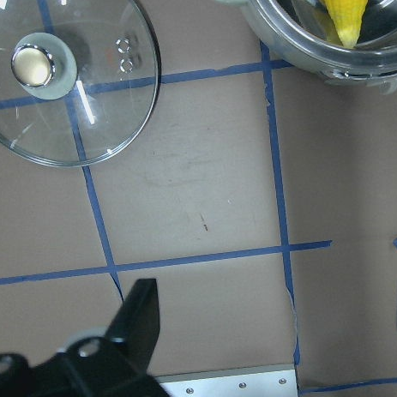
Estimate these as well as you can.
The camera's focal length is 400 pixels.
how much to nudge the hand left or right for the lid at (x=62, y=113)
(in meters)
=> left by 0.246 m
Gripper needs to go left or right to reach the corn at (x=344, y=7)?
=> right
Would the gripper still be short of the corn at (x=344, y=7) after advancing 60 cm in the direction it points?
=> no
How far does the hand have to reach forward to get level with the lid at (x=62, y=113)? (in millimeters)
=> 342 mm
